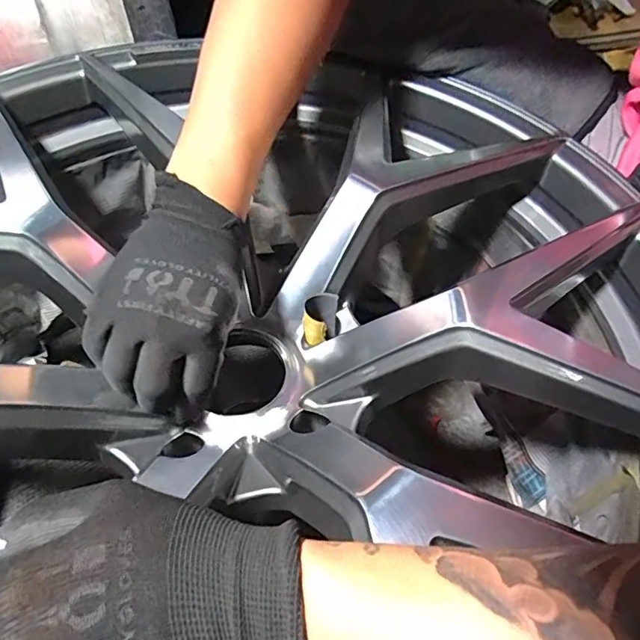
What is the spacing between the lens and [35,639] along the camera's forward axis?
15.8cm

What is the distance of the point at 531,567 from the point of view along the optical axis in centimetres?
16.7

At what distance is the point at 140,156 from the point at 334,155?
20.3cm

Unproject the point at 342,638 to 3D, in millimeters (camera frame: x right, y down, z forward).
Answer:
(8, 107, 167)

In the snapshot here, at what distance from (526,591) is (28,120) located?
1.673 ft

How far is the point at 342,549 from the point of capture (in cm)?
19.4

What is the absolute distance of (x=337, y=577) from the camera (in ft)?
0.59

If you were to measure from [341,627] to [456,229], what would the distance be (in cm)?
42.4

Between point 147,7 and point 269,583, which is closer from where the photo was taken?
point 269,583

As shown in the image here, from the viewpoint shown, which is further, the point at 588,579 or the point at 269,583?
the point at 269,583

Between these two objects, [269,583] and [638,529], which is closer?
[269,583]

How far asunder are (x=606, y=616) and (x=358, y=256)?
282 mm

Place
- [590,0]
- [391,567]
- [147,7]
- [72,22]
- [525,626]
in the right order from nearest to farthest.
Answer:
[525,626]
[391,567]
[147,7]
[72,22]
[590,0]

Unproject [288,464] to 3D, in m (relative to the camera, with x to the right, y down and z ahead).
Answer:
(-0.018, 0.086, 0.296)

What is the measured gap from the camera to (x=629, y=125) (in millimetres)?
439

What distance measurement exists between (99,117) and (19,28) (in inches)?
7.67

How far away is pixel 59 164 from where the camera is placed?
0.47 m

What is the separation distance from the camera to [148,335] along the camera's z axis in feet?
0.95

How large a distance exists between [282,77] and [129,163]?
25.4cm

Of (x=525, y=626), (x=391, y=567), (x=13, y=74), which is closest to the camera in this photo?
(x=525, y=626)

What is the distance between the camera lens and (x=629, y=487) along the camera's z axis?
0.32 meters

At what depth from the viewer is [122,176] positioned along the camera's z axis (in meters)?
0.52

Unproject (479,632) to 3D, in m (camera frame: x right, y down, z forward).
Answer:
(0.050, 0.098, 0.156)
